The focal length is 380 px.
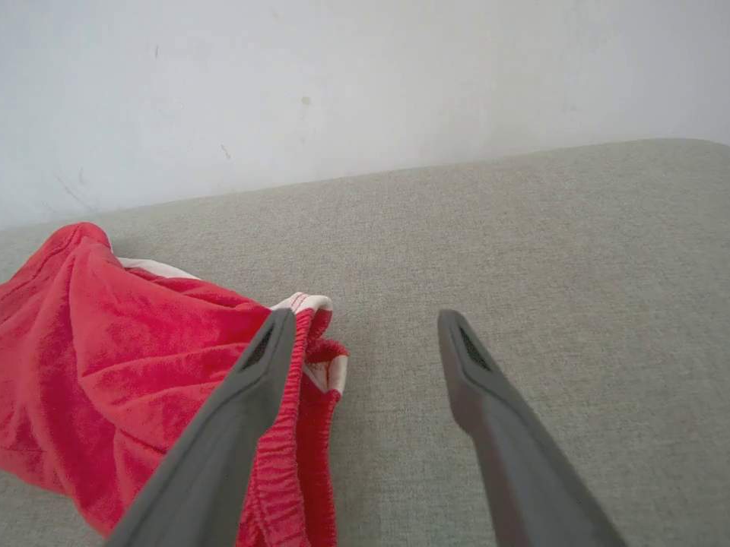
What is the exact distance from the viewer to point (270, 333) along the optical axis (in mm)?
96

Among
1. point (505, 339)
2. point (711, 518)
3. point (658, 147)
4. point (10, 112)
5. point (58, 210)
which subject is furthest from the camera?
point (58, 210)

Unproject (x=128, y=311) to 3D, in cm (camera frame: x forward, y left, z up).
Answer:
(20.6, 13.2, -2.1)

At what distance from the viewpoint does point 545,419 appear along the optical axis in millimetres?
159

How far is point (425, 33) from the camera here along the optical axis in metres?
0.41

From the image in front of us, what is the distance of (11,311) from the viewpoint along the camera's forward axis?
276 mm

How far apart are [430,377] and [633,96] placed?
455 millimetres

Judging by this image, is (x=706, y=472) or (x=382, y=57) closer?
(x=706, y=472)

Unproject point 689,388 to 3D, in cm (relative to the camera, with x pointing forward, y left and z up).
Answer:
(16.1, -14.9, -5.3)

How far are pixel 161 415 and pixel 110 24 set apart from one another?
1.528 ft

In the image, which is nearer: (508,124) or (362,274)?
(362,274)

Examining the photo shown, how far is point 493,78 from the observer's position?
0.43 meters

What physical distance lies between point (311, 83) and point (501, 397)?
17.96 inches

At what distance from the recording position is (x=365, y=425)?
0.552ft

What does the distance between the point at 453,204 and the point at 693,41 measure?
1.154 feet

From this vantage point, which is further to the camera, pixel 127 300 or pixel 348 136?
pixel 348 136

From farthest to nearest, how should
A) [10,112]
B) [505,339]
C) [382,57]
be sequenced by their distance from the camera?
[10,112], [382,57], [505,339]

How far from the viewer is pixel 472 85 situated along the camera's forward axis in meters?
0.44

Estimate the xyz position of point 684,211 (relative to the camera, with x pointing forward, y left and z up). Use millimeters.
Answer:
(260, -228, 45)

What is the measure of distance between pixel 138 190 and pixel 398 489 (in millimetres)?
576

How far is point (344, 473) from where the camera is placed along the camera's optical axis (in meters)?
0.15

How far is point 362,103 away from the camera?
0.46 meters

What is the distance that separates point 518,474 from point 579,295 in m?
0.18
